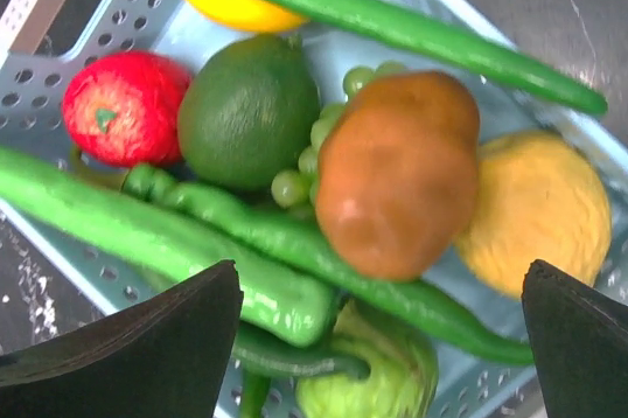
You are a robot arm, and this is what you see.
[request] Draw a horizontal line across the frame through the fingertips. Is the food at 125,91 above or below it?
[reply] above
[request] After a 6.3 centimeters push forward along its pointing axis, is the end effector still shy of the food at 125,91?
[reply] yes
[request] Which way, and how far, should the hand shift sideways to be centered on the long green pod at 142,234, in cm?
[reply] left by 10.5 centimeters
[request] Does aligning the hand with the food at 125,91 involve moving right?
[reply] no
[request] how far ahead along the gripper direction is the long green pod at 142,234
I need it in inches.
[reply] 2.1 inches
